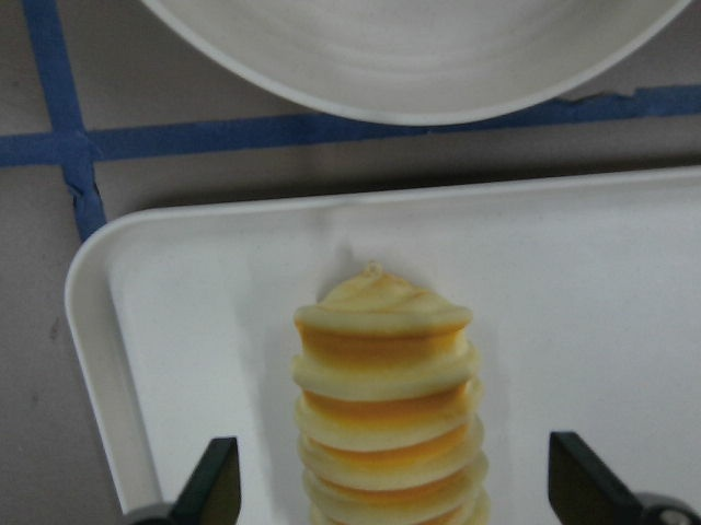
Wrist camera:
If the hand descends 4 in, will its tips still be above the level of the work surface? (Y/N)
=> N.
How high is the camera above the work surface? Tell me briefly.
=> It's 6.8 in up.
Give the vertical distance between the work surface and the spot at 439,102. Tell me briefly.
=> It's 0.9 in up.
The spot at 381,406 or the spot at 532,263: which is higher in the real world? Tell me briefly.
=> The spot at 381,406 is higher.
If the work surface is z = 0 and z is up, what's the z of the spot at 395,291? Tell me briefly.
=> Its height is 0.8 in.
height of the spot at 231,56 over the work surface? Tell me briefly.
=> It's 1.1 in up.
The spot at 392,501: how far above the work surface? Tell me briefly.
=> It's 1.8 in up.
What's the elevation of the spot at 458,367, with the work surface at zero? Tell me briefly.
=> It's 1.5 in up.
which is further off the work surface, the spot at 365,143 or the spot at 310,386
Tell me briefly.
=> It's the spot at 310,386.
